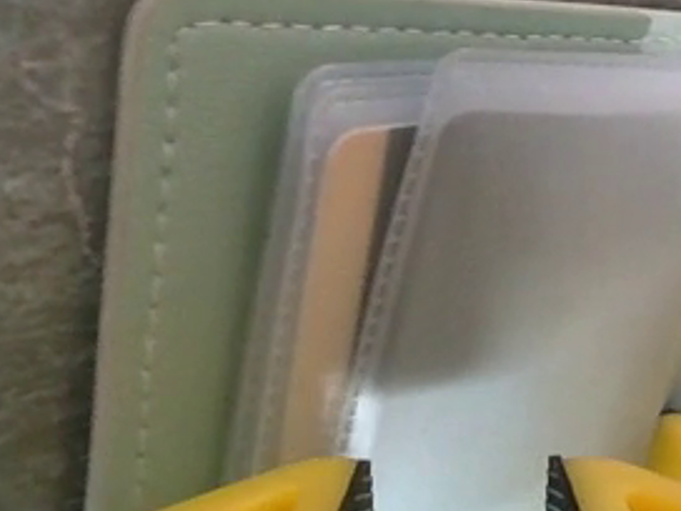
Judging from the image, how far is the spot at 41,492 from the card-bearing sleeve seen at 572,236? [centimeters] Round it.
about 6 cm
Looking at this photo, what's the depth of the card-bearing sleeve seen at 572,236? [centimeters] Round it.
about 11 cm
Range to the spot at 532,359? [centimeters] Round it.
about 12 cm
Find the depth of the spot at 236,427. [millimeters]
about 102 mm
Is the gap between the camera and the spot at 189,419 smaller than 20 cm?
yes
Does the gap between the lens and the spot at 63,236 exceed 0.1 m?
no
